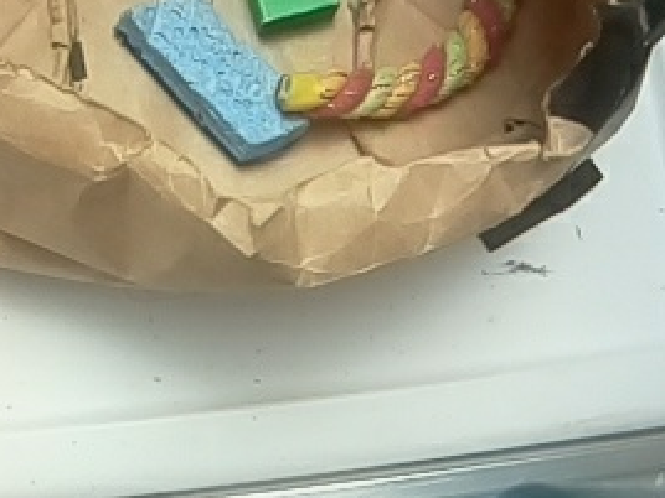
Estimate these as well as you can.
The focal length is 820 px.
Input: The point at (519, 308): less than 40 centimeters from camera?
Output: Yes.
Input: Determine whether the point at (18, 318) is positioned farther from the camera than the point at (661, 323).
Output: No.
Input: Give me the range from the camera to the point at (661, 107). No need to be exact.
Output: About 32 centimeters.
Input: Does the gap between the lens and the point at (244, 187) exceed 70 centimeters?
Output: No.
